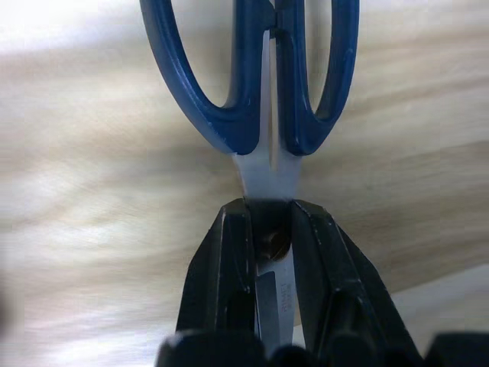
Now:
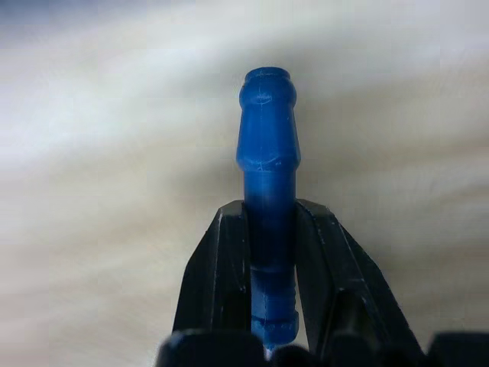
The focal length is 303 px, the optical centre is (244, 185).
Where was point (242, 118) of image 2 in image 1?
moved
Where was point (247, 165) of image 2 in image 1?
moved
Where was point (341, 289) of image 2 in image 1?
on the gripper
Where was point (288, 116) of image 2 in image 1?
moved
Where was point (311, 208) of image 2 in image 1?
on the gripper
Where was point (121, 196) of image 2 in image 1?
out of view
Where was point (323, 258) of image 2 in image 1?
on the gripper
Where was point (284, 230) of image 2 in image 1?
moved
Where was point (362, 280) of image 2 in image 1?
on the gripper
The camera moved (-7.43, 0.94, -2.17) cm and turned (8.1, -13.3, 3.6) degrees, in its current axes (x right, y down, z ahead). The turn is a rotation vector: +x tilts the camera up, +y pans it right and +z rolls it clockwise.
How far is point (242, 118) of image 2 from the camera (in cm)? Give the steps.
Same point in image 1: it moved, so can't triangulate
Depth: about 9.8 cm
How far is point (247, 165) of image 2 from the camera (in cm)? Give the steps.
Same point in image 1: it moved, so can't triangulate
Depth: about 9.2 cm
